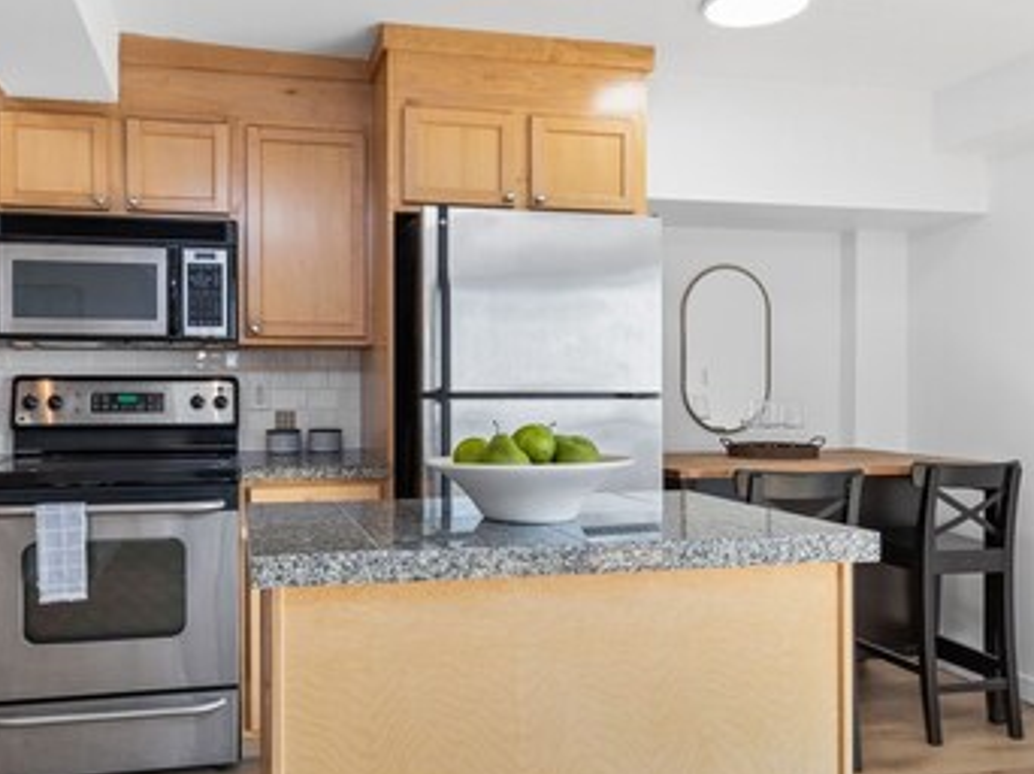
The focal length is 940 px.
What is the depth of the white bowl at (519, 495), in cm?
143.7
